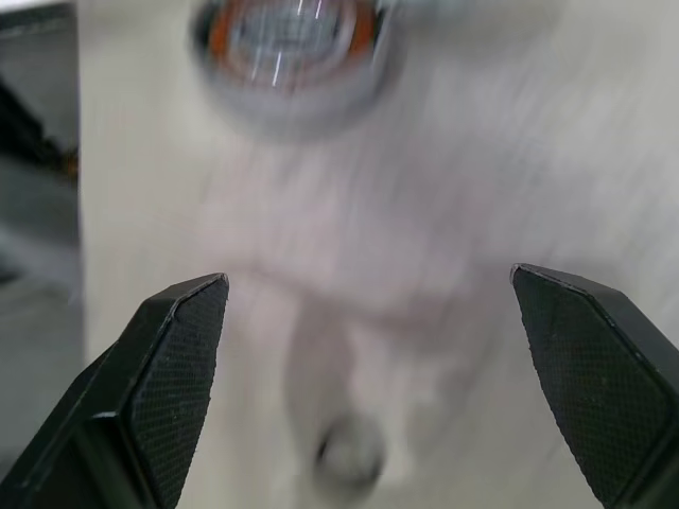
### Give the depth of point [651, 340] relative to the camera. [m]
I'd say 0.065 metres.

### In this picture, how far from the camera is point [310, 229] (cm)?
About 16.7 centimetres.

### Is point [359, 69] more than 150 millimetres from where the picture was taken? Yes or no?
Yes.

